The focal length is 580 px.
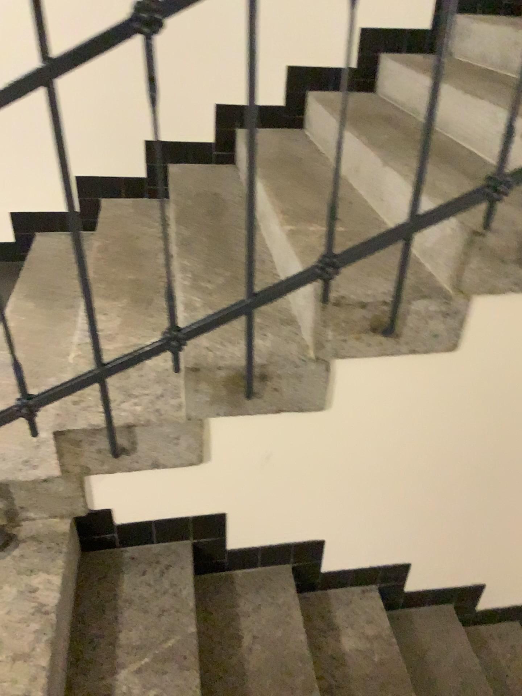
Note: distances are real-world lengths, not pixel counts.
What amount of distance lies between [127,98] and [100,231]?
1.91 ft

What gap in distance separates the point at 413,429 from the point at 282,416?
366mm

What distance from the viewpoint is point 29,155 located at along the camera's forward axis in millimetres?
2447

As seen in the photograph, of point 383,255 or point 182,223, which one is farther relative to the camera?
point 182,223

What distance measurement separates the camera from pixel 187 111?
244cm

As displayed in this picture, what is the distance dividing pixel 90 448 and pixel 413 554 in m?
1.09

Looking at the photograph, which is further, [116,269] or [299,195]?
[116,269]

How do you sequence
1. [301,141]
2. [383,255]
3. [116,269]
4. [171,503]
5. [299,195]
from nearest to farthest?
[383,255] < [171,503] < [299,195] < [116,269] < [301,141]

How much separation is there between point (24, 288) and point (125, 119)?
833 millimetres

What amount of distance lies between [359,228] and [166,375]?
2.17 feet

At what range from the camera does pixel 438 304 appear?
4.22 ft

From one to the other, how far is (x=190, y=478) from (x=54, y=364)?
59 cm

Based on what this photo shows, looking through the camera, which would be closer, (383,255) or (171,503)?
(383,255)

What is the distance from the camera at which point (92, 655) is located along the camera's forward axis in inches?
52.7

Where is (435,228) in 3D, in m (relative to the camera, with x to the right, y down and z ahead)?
(0.41, -0.27, 1.36)

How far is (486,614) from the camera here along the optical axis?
2.07 meters

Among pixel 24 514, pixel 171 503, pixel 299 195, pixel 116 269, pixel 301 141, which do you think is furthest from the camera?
pixel 301 141

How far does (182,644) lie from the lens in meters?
1.37

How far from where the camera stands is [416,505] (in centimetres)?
171

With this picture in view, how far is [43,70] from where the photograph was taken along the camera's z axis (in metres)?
0.85

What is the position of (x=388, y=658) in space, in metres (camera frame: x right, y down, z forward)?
(0.39, 0.95, 1.72)

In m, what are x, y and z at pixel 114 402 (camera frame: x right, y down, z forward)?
(-0.35, 0.15, 1.39)

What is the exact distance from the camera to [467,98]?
205 centimetres
